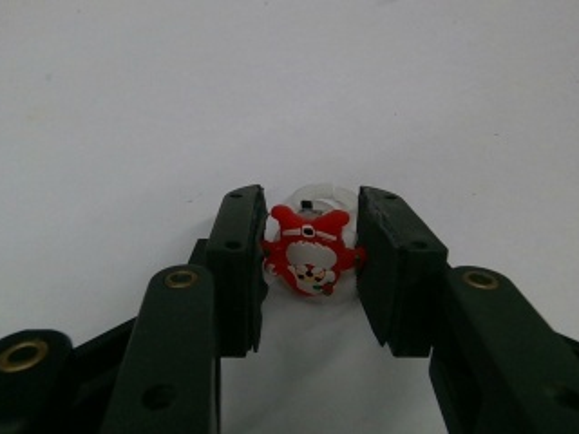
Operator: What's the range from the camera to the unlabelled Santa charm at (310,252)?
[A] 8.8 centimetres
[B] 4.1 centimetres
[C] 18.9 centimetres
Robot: [A]
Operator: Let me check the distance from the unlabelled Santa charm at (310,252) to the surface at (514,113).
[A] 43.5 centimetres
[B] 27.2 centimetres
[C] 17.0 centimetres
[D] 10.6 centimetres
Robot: [D]
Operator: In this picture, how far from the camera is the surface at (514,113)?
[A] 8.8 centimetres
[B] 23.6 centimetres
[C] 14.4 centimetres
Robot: [C]
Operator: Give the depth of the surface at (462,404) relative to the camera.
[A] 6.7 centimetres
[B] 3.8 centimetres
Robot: [A]
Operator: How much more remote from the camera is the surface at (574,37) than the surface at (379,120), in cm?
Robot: 2.5 centimetres.
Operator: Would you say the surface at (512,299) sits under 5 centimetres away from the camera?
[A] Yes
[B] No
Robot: [B]
